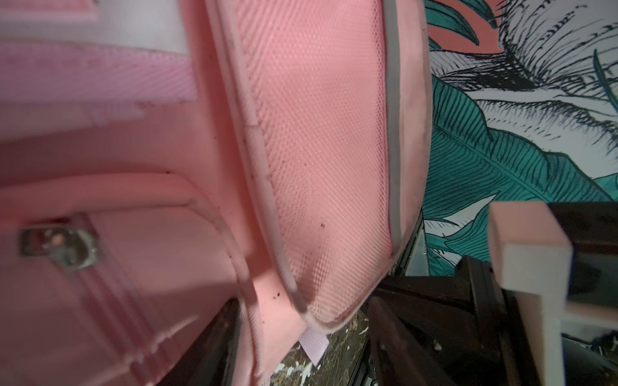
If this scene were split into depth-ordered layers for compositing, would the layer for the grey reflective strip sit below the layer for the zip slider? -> yes
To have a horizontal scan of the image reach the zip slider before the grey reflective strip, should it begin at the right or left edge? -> left
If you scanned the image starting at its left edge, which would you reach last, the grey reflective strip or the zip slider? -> the grey reflective strip
